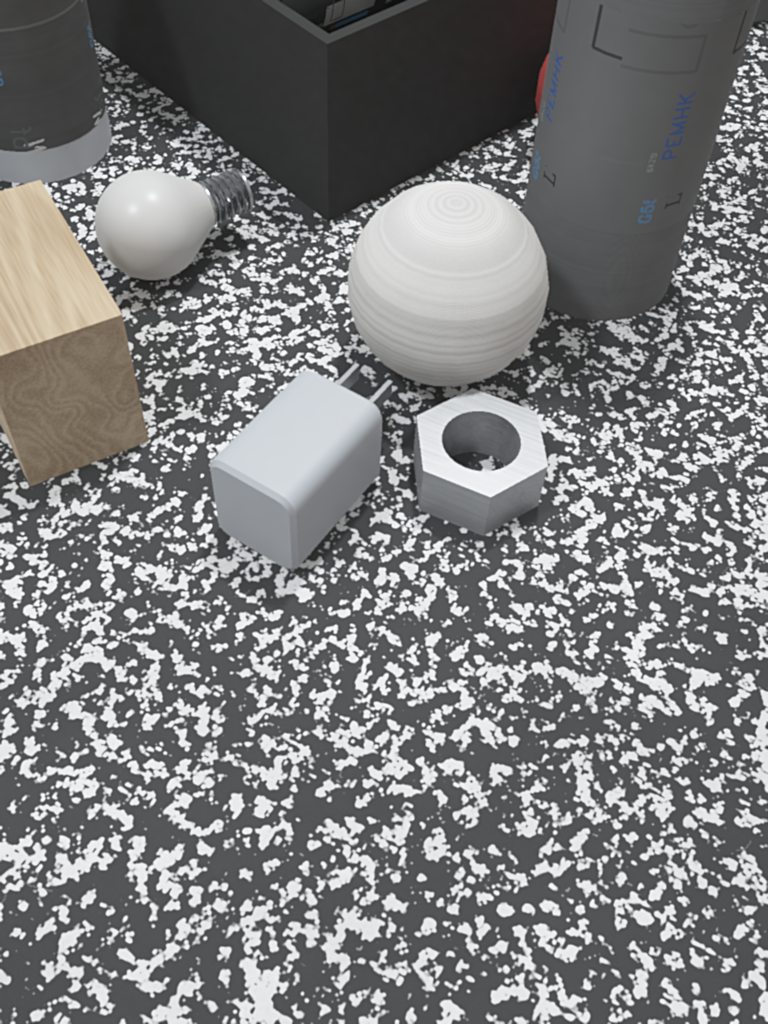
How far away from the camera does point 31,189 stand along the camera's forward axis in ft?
1.140

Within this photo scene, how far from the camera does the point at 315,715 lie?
0.992ft

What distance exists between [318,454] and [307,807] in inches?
3.87

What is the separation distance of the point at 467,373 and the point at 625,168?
83 millimetres

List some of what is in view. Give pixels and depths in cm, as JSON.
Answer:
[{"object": "plug", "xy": [299, 466], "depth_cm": 31.0}, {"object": "ball", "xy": [447, 283], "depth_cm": 32.9}]

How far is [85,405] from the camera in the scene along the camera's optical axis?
1.094ft

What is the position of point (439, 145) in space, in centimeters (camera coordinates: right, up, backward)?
(2.3, 15.2, -44.9)

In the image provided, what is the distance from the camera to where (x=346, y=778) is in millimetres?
291

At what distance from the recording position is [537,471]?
33.1cm

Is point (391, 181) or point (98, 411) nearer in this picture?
point (98, 411)

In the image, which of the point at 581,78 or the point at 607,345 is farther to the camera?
the point at 607,345

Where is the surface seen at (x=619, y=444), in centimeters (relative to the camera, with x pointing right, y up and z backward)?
(8.0, 2.3, -36.6)

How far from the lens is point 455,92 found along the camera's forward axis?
43.4 cm

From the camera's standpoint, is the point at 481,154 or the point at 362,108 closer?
the point at 362,108

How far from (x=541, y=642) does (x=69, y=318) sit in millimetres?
166

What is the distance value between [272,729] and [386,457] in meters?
0.103

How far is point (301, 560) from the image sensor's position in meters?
0.326

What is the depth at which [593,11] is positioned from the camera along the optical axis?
31.9 centimetres
